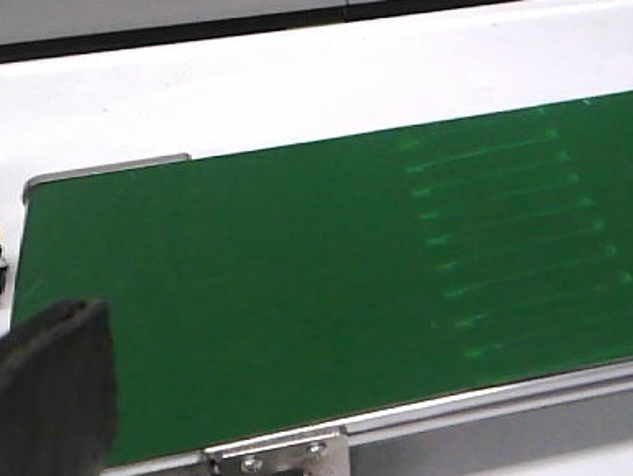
[request] If I'm looking through this camera, how far away is the white table at (276, 84)?
[reply] The camera is 53.5 centimeters from the white table at (276, 84).
[request] For my depth test, please say which of the green belt at (487, 250) and the point at (256, 56) is the farther object.
[reply] The point at (256, 56) is further away.
[request] So which is further, the point at (369, 171) or the point at (537, 373)?
[reply] I think the point at (369, 171).
[request] Let me know whether the point at (122, 120) is farther from the camera than 20 centimeters. Return a boolean.
[reply] True
[request] What depth does the camera see the point at (245, 156) at?
[reply] Roughly 40.0 centimeters.
[request] From where this photo was taken, how far away is the point at (433, 212)?
[reply] I'd estimate 36.8 centimeters.
